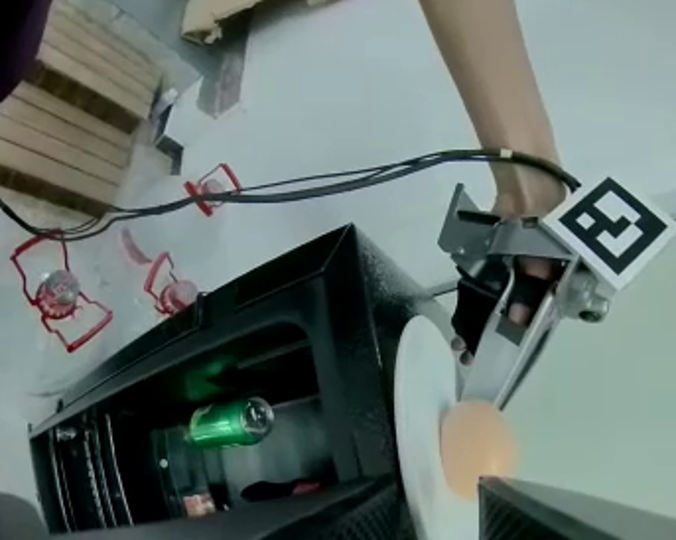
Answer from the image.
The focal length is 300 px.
Query: Find out if the point at (408,101) is farther than 2 m from the camera
Result: No.
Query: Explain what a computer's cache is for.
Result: A cache keeps frequently used data close at hand so that the computer can get to it faster.
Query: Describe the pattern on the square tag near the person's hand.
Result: black and white blocky marker
Query: What depth does the camera see the point at (263,67) at?
Result: 1.370 m.
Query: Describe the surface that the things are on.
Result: a plain, pale surface
Query: Camera-wise, the green can located at (227,422) or the point at (625,322), which is closer?
Result: The green can located at (227,422).
Query: How much distance separates the camera from the point at (288,172)?
Result: 1.011 m.
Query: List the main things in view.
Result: There is a green can in a black box-like container, a white plate, a round orange object, a hand holding a metal gripper with a square tag, black cables, and some glass containers with red wire-like parts.
